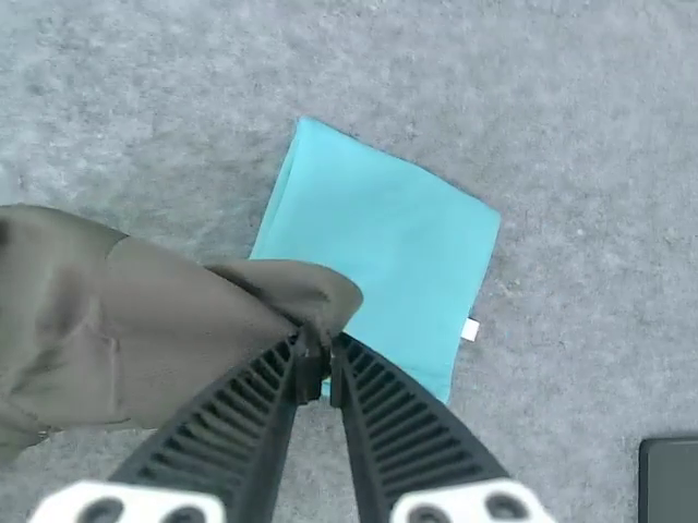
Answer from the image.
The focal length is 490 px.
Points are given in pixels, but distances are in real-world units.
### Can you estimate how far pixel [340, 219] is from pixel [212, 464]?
Estimated: 23.5 centimetres.

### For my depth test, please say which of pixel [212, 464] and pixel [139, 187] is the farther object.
Farther: pixel [139, 187]

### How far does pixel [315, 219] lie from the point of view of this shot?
Pixel [315, 219] sits about 30.4 centimetres away.

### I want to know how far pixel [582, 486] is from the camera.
Roughly 37.9 centimetres from the viewpoint.

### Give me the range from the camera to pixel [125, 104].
29.4 centimetres, roughly.

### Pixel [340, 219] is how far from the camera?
That's 31.0 centimetres.

